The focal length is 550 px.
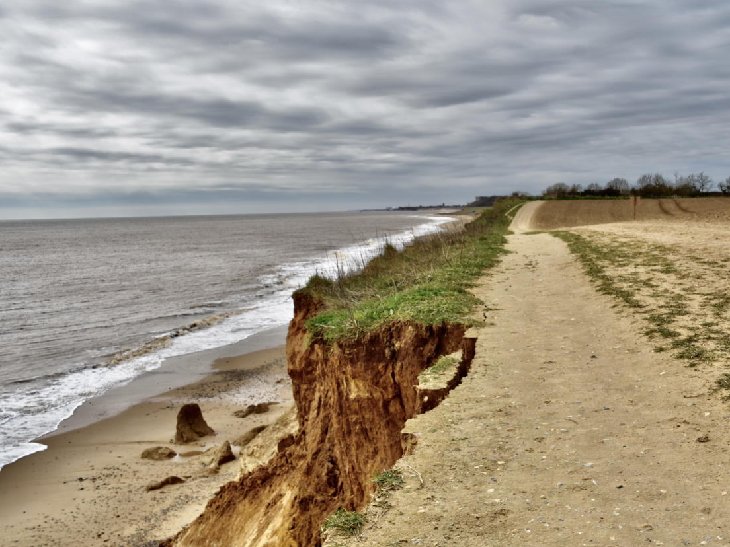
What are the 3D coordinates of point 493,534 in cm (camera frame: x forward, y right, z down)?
(368, 87, 176)

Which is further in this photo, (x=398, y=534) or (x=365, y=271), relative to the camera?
(x=365, y=271)

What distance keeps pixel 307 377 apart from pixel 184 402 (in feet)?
32.8

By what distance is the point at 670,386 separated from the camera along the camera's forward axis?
614 centimetres

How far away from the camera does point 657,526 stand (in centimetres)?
362

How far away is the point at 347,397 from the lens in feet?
27.1

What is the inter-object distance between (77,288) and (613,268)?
4049 cm

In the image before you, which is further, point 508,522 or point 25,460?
point 25,460

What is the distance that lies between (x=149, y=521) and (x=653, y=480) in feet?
37.0

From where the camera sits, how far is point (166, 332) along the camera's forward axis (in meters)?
27.8

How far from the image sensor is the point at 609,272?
568 inches

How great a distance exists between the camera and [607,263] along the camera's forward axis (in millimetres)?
16203

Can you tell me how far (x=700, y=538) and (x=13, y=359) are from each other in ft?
85.7

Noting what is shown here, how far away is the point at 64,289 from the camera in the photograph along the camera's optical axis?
141 feet

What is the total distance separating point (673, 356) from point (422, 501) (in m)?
4.67

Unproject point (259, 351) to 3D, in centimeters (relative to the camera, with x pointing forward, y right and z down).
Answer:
(2424, -463, 342)

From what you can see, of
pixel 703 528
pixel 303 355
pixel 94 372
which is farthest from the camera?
pixel 94 372

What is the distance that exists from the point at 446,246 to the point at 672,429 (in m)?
15.2

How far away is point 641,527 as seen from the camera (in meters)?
3.63

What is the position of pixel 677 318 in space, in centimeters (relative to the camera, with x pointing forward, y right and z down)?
(882, 510, 74)

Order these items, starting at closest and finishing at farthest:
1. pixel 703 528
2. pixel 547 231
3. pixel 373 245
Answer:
pixel 703 528, pixel 547 231, pixel 373 245

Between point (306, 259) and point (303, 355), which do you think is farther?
point (306, 259)

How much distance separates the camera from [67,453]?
15468mm
